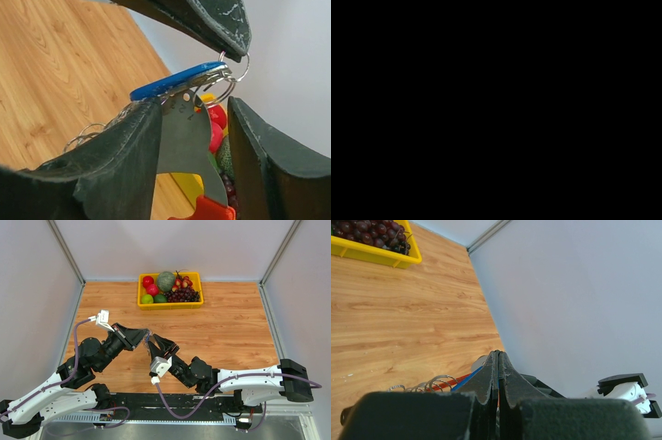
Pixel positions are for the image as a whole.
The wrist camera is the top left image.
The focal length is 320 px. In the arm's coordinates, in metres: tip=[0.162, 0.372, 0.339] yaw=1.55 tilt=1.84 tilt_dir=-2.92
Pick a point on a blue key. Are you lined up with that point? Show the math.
Blue key: at (179, 85)
Going straight down, the gripper lands at: (184, 104)
Error right in the picture ~ -0.008 m
Error up in the picture ~ 0.001 m
Picture right, in the arm's axes = (cos(yaw), sin(yaw)) = (cos(1.55), sin(1.55)) = (0.021, 1.000)
Picture up, in the arm's axes = (-sin(yaw), cos(yaw)) = (-1.000, 0.021)
Move = error right * picture right + error up * picture up = -0.008 * (0.021, 1.000) + 0.001 * (-1.000, 0.021) = (-0.001, -0.008) m
New position = tip + move = (0.162, 0.372) + (-0.001, -0.008) = (0.161, 0.364) m
Distance to move = sqrt((-0.001)**2 + (-0.008)**2) = 0.008 m
Lined up (within 0.02 m)? 0.008 < 0.02, so yes
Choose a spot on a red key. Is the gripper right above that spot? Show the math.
Red key: at (183, 143)
Going straight down, the gripper lands at: (184, 104)
Error right in the picture ~ 0.012 m
Error up in the picture ~ -0.005 m
Picture right, in the arm's axes = (cos(yaw), sin(yaw)) = (cos(1.55), sin(1.55)) = (0.021, 1.000)
Picture up, in the arm's axes = (-sin(yaw), cos(yaw)) = (-1.000, 0.021)
Move = error right * picture right + error up * picture up = 0.012 * (0.021, 1.000) + (-0.005) * (-1.000, 0.021) = (0.005, 0.012) m
New position = tip + move = (0.162, 0.372) + (0.005, 0.012) = (0.167, 0.384) m
Distance to move = sqrt(0.005**2 + 0.012**2) = 0.013 m
Lined up (within 0.02 m)? 0.013 < 0.02, so yes
